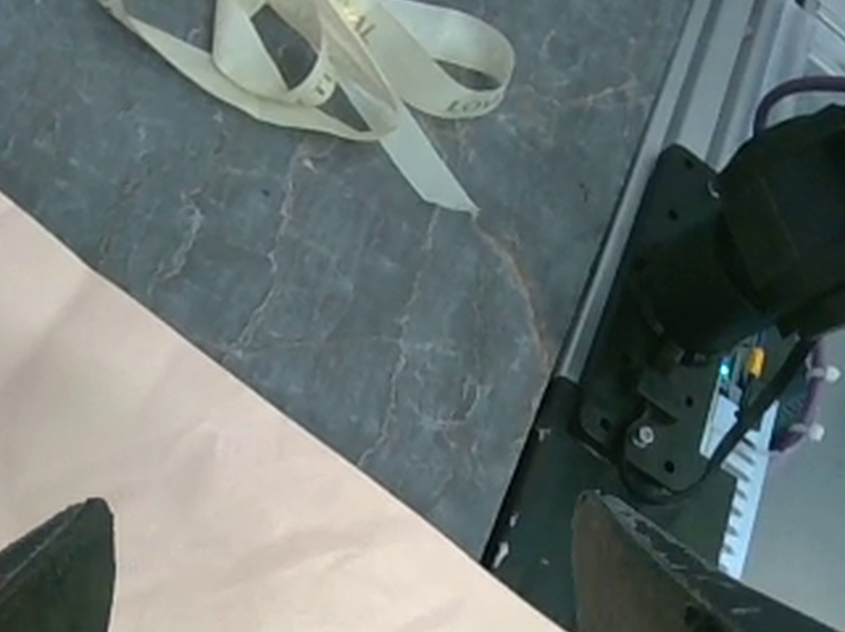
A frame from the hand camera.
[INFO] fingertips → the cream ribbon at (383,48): 41 cm
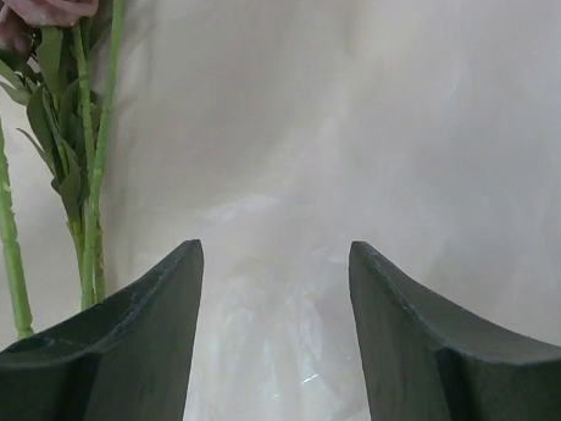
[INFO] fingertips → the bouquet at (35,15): 22 cm
